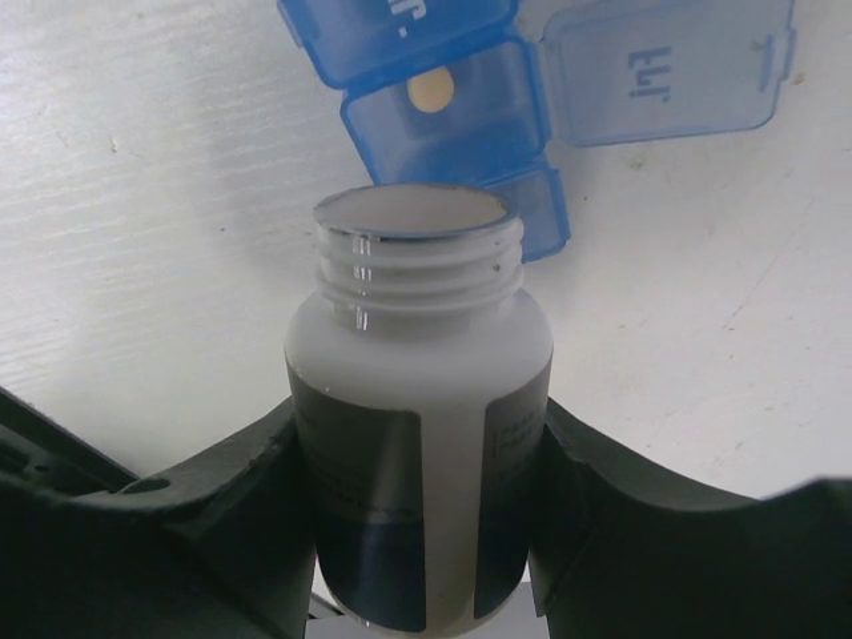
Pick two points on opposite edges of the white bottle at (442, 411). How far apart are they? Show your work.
True span ≈ 4.8 cm
Endpoints: (293, 394), (542, 423)
Apparent span = √((542 - 293)² + (423 - 394)²) = 251 px
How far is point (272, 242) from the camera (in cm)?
15.0
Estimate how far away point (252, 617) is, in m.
0.080
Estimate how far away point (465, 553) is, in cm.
10.1
